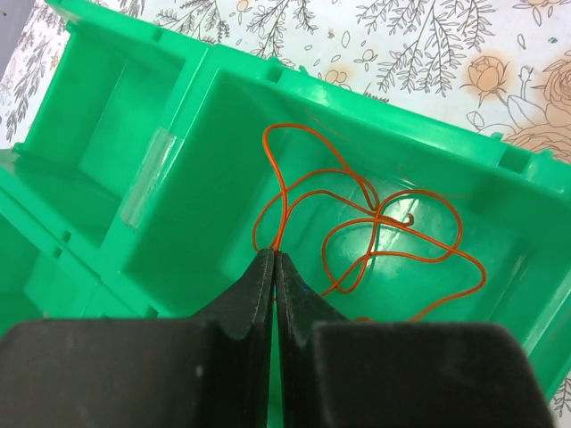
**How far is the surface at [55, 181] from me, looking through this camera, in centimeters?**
Maybe 23.2 centimeters.

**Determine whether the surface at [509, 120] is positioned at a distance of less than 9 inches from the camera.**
Yes

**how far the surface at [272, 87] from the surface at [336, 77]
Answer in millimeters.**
I'd say 91 millimeters.

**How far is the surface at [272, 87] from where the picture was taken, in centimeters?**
13.7 centimeters from the camera.

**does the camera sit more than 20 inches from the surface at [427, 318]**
No

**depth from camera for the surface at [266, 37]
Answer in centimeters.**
Roughly 23.7 centimeters.

